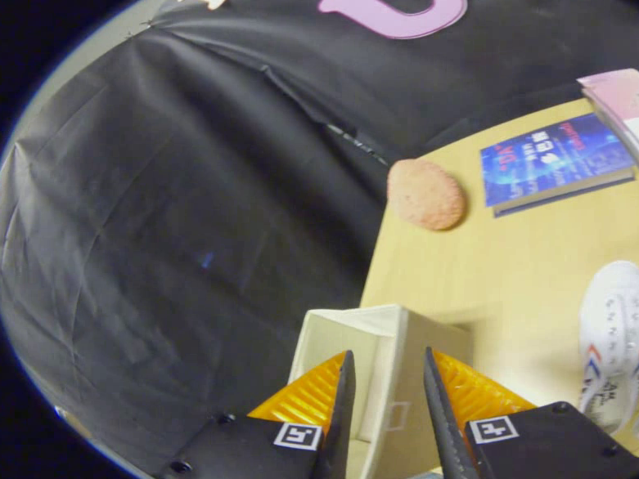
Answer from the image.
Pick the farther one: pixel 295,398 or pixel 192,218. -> Pixel 192,218
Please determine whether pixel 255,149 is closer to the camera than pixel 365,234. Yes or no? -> Yes
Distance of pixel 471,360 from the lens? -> 32.9 cm
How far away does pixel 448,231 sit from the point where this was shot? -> 52.0 cm
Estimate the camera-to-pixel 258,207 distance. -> 73.0 cm
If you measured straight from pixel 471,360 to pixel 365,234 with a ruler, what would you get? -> 59.2 cm
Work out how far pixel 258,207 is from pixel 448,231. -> 49.6 cm
